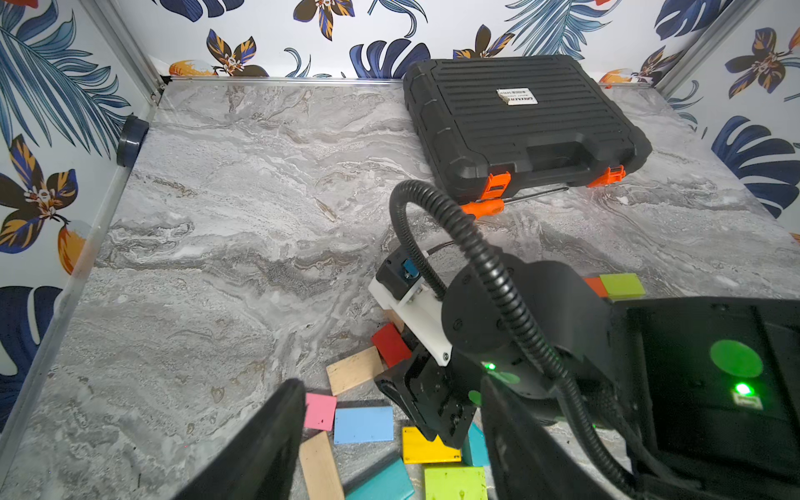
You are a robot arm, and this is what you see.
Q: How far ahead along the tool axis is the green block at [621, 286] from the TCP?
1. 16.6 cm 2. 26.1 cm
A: 2
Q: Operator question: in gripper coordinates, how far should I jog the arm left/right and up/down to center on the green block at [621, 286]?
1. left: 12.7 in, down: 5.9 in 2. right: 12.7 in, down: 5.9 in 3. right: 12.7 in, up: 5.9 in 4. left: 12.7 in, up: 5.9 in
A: 2
